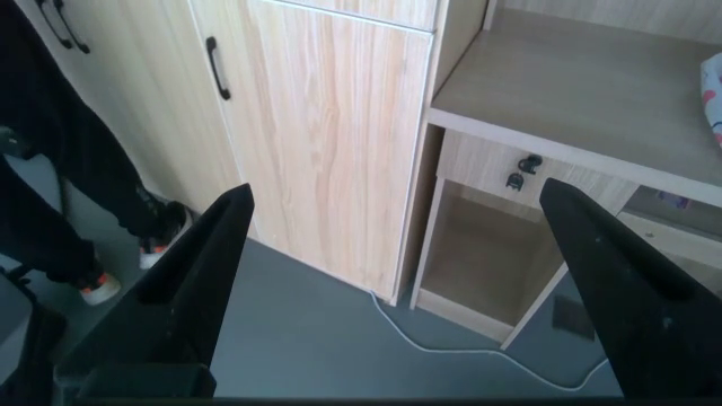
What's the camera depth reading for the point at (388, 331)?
100.8 centimetres
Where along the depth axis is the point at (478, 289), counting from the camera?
96.8 centimetres
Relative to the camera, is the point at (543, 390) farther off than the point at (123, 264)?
no
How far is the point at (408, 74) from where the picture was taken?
53.1 centimetres
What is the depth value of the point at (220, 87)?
68.3 centimetres
